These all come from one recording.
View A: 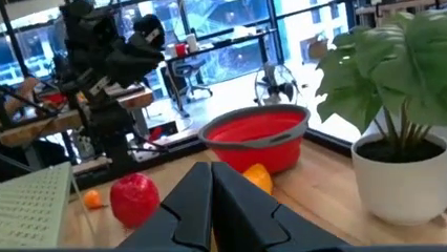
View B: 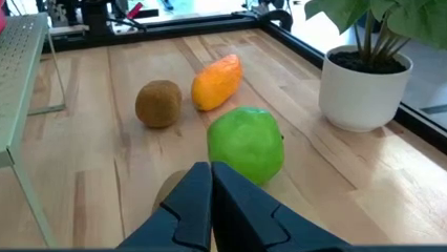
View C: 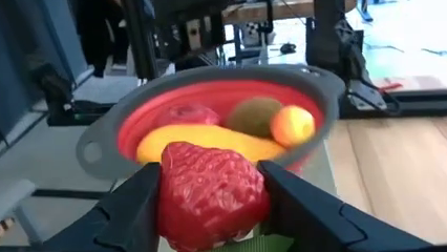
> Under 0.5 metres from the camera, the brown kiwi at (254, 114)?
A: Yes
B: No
A
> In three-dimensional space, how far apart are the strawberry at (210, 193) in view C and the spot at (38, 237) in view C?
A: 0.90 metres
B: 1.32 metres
A
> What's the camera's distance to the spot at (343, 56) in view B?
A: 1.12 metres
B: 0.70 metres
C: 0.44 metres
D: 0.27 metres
C
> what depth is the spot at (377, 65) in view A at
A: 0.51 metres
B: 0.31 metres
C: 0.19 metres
B
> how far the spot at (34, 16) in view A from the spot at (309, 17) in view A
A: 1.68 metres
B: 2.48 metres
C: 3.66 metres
C
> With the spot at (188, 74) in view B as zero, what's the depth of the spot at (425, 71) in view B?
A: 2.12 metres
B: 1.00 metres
A
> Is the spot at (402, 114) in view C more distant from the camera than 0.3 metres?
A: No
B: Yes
B
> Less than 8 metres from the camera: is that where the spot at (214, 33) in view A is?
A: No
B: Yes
B
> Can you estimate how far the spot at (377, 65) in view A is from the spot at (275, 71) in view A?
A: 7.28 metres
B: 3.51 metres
B
